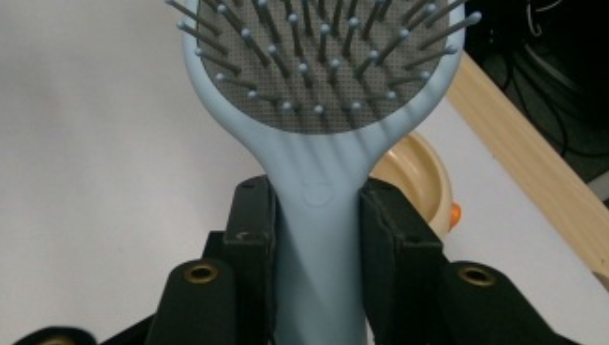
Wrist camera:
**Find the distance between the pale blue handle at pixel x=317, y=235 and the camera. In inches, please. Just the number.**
3.6

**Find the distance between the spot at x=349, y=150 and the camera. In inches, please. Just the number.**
3.7

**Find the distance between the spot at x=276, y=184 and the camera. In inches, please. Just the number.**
3.7

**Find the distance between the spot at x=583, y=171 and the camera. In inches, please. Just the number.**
54.9

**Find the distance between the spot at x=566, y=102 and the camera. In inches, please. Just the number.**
61.2

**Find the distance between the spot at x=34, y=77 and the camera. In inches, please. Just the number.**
12.7

